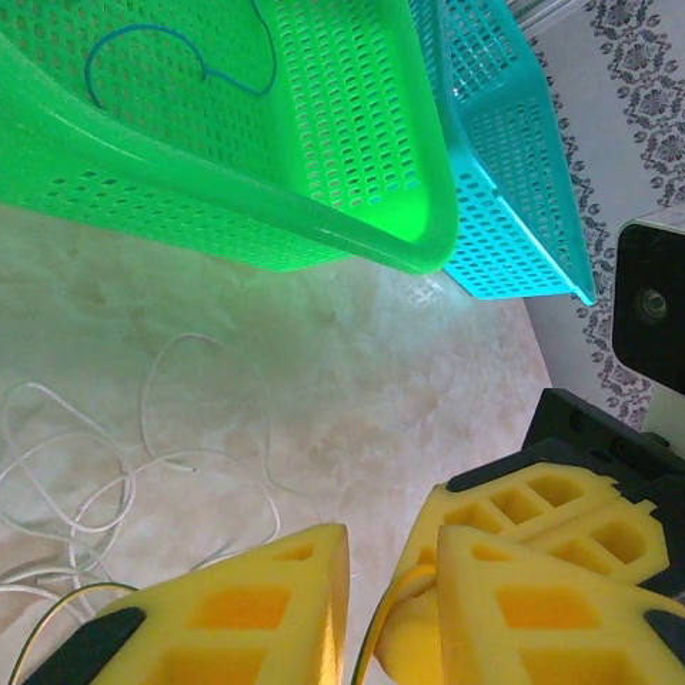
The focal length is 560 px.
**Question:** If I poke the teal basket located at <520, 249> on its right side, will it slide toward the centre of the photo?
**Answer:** yes

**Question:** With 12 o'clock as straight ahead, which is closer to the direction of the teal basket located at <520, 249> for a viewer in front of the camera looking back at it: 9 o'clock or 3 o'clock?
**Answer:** 9 o'clock

